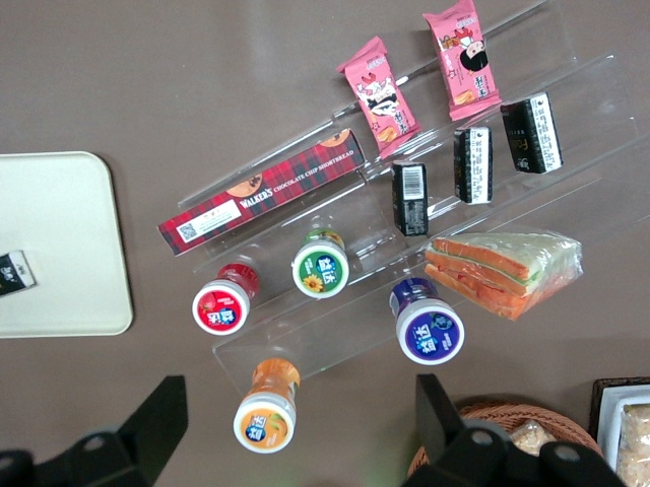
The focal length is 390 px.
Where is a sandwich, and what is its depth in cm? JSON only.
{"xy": [506, 273], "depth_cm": 29.7}
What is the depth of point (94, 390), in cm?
60.9
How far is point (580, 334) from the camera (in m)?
0.572
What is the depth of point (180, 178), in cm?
53.0
